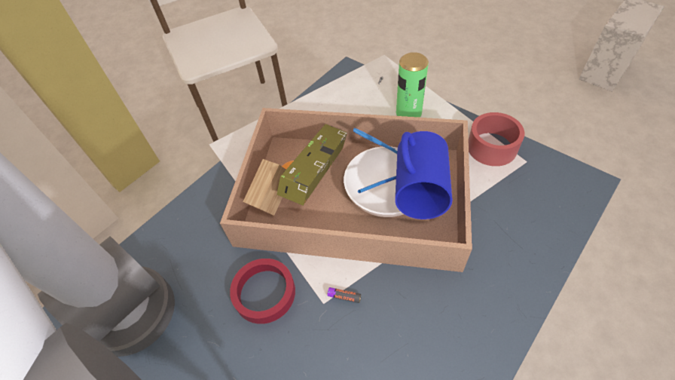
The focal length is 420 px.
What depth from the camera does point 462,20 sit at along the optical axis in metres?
2.67

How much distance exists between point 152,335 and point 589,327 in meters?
1.50

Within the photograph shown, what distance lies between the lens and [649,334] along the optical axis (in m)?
1.49

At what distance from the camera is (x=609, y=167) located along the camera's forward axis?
6.310 feet

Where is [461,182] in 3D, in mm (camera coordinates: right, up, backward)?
(208, 13, -709)

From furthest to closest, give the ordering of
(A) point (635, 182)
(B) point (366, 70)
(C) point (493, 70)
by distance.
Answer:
1. (C) point (493, 70)
2. (A) point (635, 182)
3. (B) point (366, 70)

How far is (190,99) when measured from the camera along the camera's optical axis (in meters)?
2.39

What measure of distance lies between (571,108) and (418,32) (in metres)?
1.01

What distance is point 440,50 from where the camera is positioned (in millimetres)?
2501

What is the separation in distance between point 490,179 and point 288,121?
392 millimetres

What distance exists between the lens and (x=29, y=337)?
0.23 m

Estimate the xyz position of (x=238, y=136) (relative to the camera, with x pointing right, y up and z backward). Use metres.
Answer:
(-0.204, 0.111, -0.872)

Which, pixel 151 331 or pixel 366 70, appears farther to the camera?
pixel 366 70

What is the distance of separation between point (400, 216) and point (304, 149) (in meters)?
0.20

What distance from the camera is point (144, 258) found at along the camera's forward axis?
71.6 centimetres

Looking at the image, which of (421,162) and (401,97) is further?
(401,97)

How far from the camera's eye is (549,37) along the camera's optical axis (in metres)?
2.51
